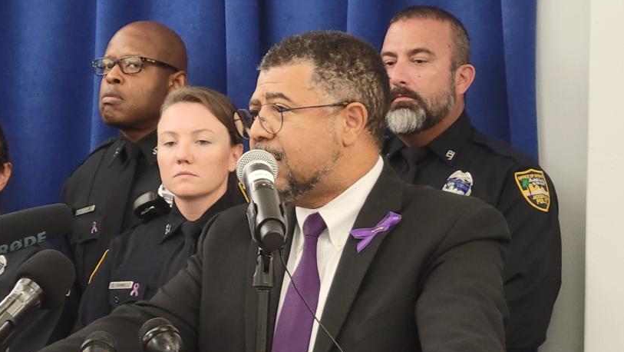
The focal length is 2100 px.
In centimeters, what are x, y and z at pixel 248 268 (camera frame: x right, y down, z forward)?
(-15, 21, 488)

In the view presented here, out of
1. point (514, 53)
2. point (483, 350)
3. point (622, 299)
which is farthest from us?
point (514, 53)

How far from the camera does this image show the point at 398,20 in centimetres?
727

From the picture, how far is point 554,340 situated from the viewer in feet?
22.4

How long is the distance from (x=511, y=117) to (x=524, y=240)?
771mm

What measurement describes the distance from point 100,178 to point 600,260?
2498 mm

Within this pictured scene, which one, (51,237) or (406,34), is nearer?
(51,237)

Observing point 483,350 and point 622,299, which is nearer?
point 483,350

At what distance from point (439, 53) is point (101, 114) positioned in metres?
1.49

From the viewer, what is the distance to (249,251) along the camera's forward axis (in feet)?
16.2

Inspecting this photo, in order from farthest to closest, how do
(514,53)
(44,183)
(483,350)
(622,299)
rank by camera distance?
(44,183)
(514,53)
(622,299)
(483,350)

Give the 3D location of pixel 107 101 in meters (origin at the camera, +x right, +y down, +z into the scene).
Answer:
(-0.77, -0.28, 7.89)

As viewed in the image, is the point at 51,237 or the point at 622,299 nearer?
the point at 51,237

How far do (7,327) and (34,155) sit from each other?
5.39m

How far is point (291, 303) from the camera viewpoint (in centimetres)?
469

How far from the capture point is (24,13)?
895 centimetres

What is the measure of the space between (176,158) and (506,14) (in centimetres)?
130

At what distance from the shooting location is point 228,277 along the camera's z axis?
4911 millimetres

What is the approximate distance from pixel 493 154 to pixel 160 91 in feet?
5.17

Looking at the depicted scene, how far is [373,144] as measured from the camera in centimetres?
533

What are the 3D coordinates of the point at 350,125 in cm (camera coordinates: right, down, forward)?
(10, -13, 526)

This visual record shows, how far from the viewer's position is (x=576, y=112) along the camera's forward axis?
7038 millimetres

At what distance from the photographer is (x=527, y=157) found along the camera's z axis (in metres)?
6.83
